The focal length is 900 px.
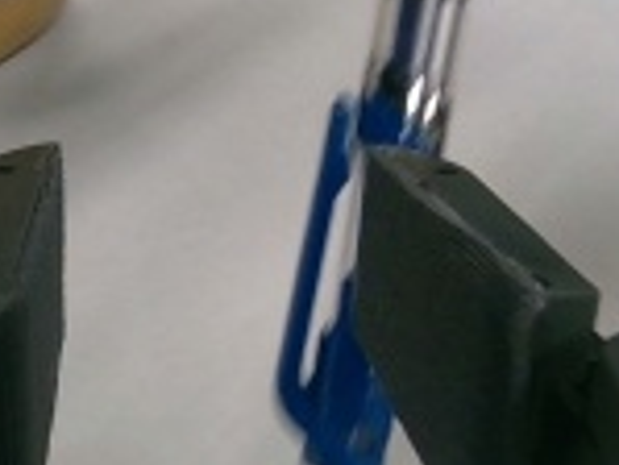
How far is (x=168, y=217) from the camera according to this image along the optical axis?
20.2 centimetres

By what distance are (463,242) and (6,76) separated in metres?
0.157

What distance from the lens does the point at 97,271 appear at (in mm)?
186

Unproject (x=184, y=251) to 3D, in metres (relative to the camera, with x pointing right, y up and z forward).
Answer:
(-0.028, -0.004, 0.198)

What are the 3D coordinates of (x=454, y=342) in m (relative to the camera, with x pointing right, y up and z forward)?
(0.012, -0.009, 0.081)

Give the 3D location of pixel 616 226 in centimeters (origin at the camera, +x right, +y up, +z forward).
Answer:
(7.9, 0.2, 25.6)

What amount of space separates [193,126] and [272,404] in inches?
2.90

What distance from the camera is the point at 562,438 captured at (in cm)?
7.3

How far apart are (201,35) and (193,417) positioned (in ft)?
0.361

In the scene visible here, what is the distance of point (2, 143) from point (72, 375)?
5.9 cm

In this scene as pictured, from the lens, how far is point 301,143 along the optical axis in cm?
23.0

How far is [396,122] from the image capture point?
11.9cm

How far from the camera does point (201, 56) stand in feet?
0.774

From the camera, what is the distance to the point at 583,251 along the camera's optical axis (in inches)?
9.63

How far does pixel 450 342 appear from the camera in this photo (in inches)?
3.21

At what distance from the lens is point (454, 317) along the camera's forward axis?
81 mm

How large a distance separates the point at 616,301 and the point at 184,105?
117 millimetres
